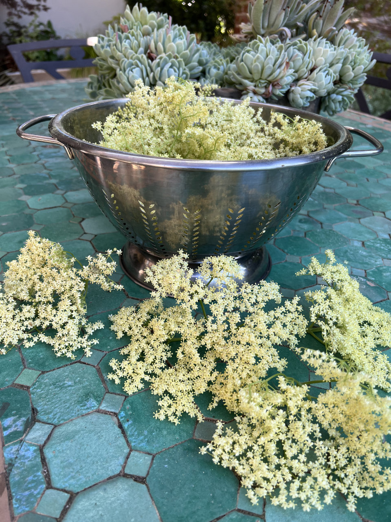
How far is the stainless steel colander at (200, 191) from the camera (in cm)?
31.3
